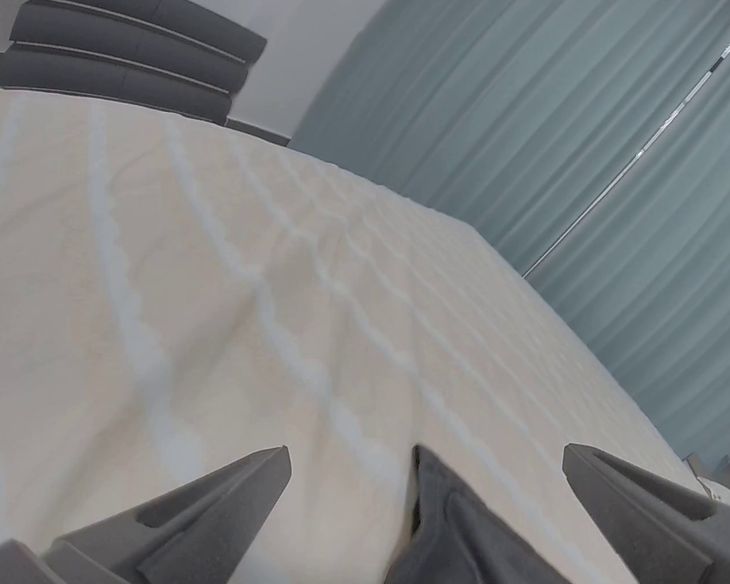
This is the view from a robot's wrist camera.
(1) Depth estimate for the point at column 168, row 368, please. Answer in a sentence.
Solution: Measured from the camera, the point at column 168, row 368 is 11.3 cm away.
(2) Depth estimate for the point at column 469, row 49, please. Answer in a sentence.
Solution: Measured from the camera, the point at column 469, row 49 is 118.0 cm away.
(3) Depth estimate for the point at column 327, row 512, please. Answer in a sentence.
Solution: Measured from the camera, the point at column 327, row 512 is 10.3 cm away.
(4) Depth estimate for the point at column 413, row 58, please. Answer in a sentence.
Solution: Measured from the camera, the point at column 413, row 58 is 134.6 cm away.
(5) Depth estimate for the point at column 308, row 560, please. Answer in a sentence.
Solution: Measured from the camera, the point at column 308, row 560 is 8.5 cm away.
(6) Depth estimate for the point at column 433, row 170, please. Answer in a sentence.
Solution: Measured from the camera, the point at column 433, row 170 is 137.7 cm away.
